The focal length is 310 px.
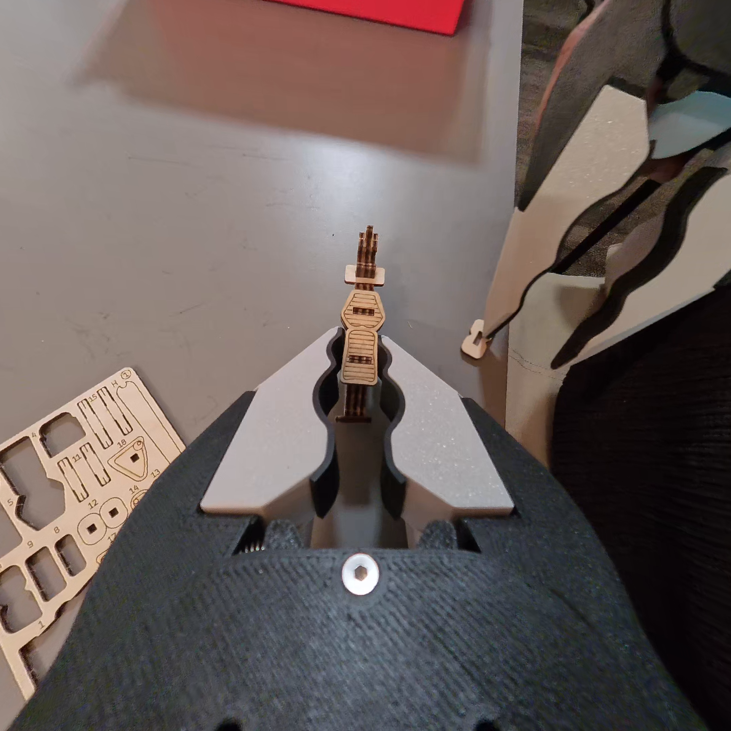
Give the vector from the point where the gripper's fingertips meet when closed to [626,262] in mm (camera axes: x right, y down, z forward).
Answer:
(128, -36, -2)

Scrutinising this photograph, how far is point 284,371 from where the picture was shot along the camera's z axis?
10.5 cm

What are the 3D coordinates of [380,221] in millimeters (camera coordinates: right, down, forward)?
(10, -92, 196)

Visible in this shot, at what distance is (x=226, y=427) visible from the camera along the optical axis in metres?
0.08

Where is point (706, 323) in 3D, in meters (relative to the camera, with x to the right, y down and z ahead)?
(0.182, -0.022, 0.164)

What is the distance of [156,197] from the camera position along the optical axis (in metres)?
0.19

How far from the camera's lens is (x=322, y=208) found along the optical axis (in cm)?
19.6

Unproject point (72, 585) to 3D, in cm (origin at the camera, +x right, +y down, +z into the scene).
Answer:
(-12.0, 9.0, 12.6)

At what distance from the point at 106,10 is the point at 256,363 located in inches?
12.62

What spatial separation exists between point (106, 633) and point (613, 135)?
0.18 metres

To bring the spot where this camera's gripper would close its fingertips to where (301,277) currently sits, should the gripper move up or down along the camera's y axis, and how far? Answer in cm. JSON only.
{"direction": "up", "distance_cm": 3.7}

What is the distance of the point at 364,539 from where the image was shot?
140 millimetres

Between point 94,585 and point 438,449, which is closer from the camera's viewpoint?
point 94,585

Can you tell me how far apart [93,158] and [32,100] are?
70mm

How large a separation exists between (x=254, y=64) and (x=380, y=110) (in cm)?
10.3

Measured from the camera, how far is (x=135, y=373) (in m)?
0.15

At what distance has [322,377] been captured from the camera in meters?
0.10

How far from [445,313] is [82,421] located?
19.2 cm

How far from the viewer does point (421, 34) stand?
256 mm

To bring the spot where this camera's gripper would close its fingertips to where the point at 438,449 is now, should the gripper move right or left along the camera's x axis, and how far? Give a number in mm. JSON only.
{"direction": "right", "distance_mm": 18}

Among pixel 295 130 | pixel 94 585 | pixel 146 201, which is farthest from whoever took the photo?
pixel 295 130

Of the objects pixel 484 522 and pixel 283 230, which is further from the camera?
pixel 283 230

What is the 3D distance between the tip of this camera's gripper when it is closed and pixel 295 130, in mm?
170

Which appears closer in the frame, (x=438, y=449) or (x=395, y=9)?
(x=438, y=449)

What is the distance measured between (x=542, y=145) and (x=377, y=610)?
14.6 cm

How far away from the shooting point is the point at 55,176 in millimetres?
190

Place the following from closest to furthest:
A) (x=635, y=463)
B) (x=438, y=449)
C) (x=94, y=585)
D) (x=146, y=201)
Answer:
(x=94, y=585)
(x=438, y=449)
(x=635, y=463)
(x=146, y=201)
